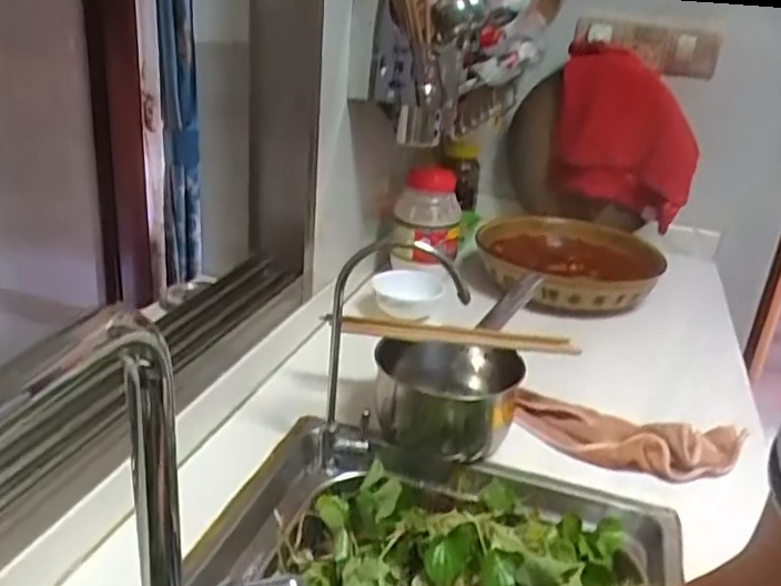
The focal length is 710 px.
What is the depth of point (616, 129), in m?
1.260
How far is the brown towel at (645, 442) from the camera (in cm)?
79.4
